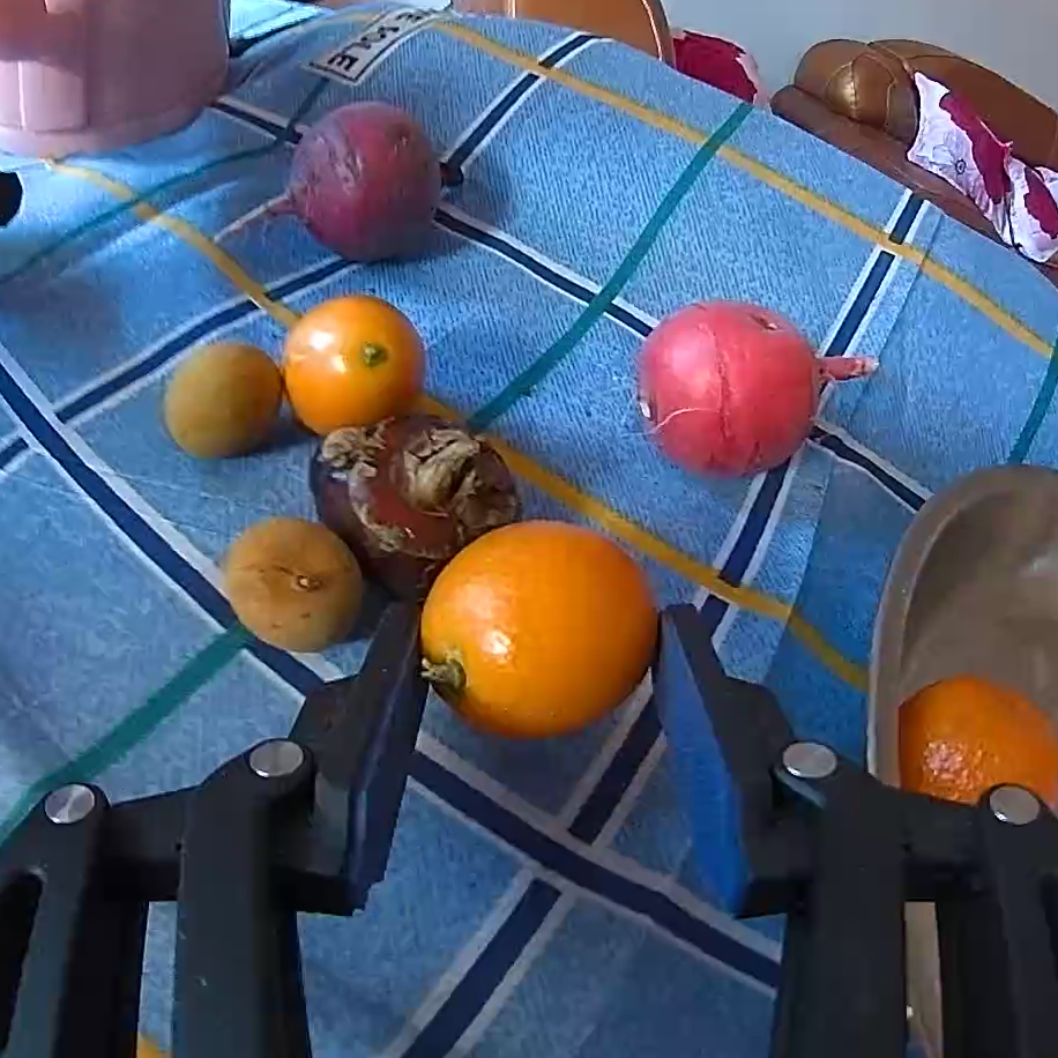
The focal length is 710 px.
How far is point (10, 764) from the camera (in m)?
0.095
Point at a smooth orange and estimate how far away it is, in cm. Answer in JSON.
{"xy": [537, 627], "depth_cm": 10.0}
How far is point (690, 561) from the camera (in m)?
0.176
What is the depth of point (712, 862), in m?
0.070
